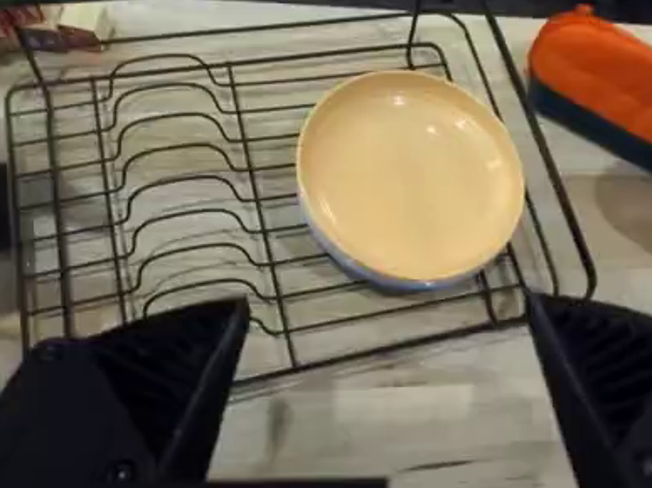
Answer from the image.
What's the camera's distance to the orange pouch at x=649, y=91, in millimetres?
496 mm
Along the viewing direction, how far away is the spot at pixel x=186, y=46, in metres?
0.556 m
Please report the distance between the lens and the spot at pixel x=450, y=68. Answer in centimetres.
56.7 cm
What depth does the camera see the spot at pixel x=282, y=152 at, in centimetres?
52.5 cm
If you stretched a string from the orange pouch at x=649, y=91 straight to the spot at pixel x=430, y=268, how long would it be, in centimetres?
24.9 cm
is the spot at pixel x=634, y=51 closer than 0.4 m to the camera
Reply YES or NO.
NO
